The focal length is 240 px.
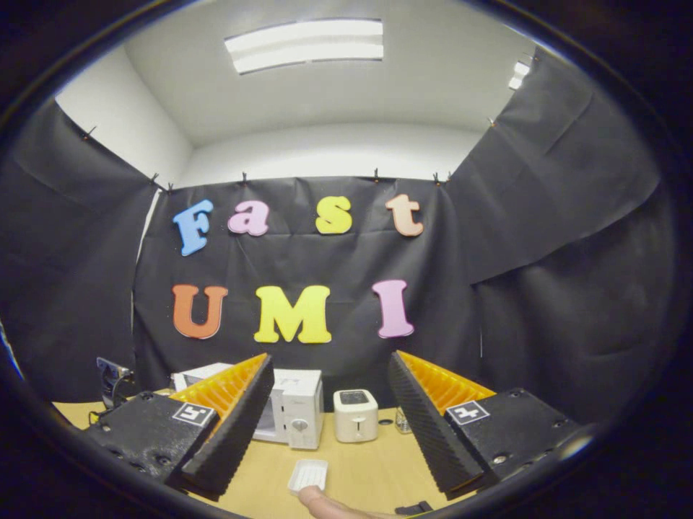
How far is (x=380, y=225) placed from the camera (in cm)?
124.7

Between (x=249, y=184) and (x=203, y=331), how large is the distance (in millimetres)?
999

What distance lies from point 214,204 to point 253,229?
1.161ft

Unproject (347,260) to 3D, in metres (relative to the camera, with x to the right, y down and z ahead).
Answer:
(0.006, 0.006, 1.170)

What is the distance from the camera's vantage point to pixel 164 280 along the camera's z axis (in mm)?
910

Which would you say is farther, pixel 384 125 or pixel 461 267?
pixel 384 125

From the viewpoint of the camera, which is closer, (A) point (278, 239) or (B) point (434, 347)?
(B) point (434, 347)

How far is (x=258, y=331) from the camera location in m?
0.98

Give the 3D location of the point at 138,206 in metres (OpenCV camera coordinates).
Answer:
(-1.170, -0.361, 0.891)

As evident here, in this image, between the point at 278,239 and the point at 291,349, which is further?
the point at 278,239

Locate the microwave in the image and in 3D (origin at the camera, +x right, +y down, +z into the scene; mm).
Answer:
[299, 410], at (-105, 430, 457)

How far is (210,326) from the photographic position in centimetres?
93.6

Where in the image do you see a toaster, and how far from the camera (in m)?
(355, 417), 0.517 m

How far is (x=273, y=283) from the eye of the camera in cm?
108.1

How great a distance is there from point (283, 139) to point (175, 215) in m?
1.50

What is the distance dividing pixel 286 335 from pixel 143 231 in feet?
3.40

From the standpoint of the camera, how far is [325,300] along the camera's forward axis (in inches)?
42.43

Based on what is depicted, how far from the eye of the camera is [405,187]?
135.9cm

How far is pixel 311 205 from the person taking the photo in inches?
49.81
